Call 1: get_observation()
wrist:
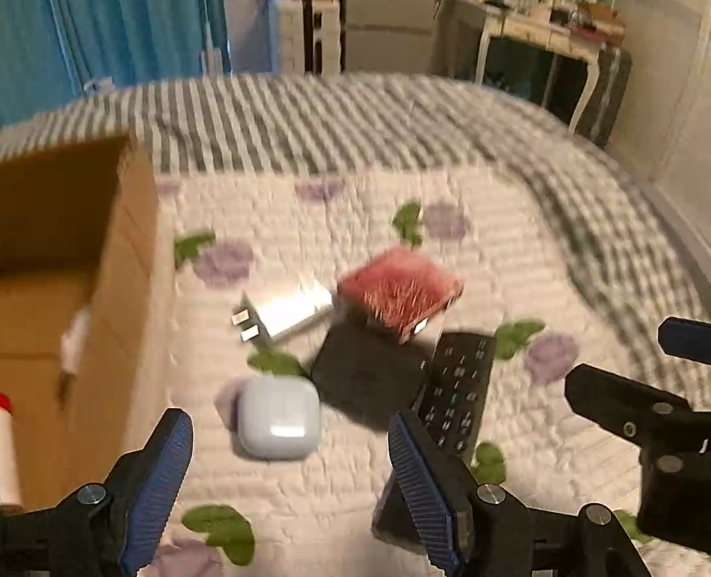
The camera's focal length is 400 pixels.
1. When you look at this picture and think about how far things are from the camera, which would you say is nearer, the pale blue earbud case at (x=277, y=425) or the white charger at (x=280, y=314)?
The pale blue earbud case.
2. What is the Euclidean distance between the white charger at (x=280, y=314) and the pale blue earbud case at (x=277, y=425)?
0.077 metres.
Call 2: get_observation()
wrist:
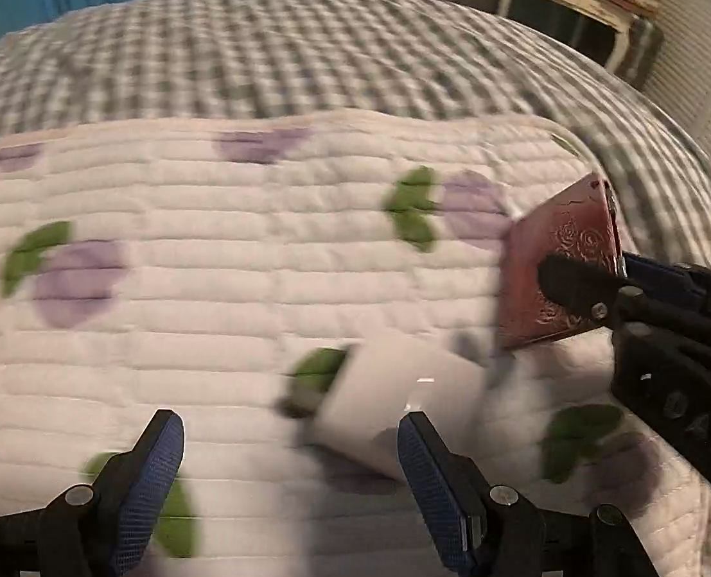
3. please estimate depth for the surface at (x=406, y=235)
0.184 metres.
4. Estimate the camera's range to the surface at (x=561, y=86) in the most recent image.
0.235 metres.
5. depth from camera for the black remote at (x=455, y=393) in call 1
0.241 metres.
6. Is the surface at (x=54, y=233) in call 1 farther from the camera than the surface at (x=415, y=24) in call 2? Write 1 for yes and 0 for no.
0
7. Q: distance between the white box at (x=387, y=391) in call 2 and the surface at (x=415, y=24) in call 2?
0.300 metres.
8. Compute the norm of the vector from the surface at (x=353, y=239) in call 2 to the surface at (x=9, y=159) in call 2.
0.195 metres.
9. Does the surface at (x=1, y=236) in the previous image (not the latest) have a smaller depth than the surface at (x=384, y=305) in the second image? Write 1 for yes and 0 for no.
0
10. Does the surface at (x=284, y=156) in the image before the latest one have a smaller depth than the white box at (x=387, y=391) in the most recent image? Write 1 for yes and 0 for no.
0
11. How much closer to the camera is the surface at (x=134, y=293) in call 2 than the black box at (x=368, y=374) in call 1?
0.085 metres.
